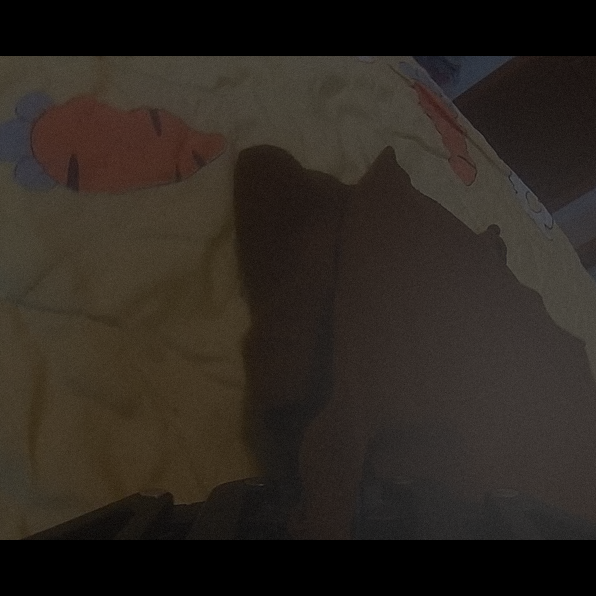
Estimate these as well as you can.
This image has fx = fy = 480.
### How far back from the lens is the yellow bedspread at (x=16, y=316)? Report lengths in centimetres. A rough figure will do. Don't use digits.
Eleven centimetres

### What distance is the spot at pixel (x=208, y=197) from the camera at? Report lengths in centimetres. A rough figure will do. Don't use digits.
Eighteen centimetres

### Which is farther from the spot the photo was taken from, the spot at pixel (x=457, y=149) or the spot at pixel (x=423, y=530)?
The spot at pixel (x=457, y=149)

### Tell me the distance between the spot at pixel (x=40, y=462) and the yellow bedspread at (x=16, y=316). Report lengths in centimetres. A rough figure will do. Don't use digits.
Four centimetres

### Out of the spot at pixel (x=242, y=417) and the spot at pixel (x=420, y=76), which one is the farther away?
The spot at pixel (x=420, y=76)

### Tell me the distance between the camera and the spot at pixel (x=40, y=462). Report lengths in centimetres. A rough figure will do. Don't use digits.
Ten centimetres

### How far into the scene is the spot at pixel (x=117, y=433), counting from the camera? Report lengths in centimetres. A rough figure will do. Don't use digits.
Twelve centimetres

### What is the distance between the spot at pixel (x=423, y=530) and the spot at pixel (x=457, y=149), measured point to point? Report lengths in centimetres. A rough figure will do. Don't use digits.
Forty-four centimetres

